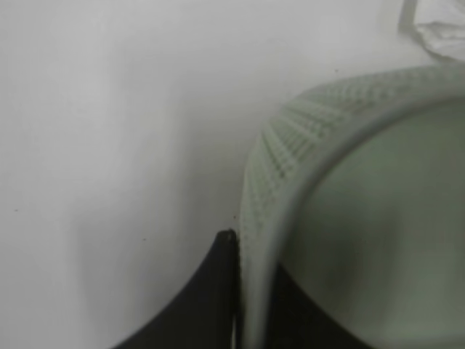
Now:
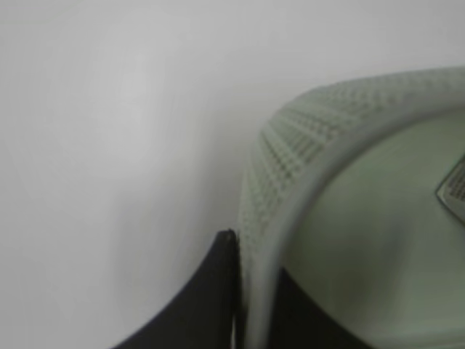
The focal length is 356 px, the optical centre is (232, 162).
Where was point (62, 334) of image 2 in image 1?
out of view
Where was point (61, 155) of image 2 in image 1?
out of view
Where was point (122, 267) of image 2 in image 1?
out of view
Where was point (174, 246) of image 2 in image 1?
out of view
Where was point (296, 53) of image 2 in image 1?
out of view
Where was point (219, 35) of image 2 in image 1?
out of view
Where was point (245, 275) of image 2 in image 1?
on the gripper
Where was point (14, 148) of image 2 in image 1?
out of view
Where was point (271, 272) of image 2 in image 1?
on the gripper
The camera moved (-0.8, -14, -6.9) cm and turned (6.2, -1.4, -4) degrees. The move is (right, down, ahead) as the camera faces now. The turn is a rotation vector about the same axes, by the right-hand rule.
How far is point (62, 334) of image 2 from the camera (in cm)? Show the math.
Match in image 1: out of view, so can't triangulate
Depth by eye ≈ 21.1 cm
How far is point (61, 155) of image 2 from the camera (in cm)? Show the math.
Match in image 1: out of view, so can't triangulate
Depth by eye ≈ 19.8 cm
